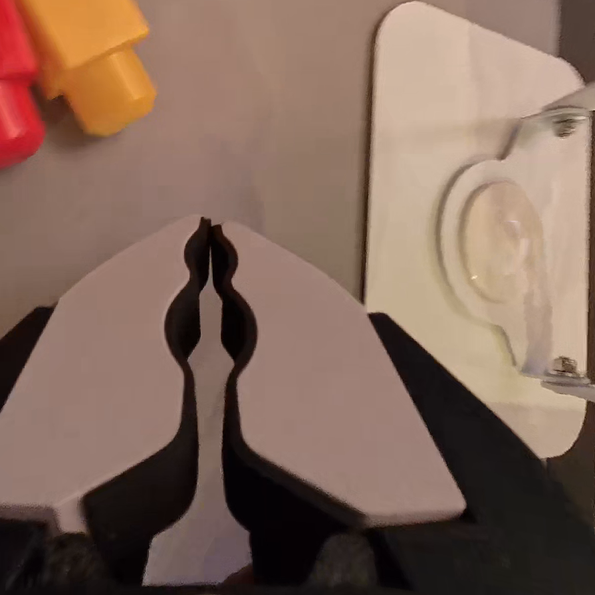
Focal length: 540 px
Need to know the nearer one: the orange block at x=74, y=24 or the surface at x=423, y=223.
The orange block at x=74, y=24.
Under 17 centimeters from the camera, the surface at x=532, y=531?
Yes.
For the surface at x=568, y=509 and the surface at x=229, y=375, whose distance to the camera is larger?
The surface at x=229, y=375 is further.
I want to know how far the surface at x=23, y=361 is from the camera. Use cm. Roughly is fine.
8 centimeters from the camera.
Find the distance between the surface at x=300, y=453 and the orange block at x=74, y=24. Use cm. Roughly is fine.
Around 14 centimeters, point to point.
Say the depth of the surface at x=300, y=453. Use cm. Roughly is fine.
Roughly 7 centimeters from the viewpoint.
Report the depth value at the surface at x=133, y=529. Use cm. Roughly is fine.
The depth is 7 centimeters.
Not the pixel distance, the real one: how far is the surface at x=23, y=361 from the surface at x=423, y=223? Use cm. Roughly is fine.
Around 22 centimeters.
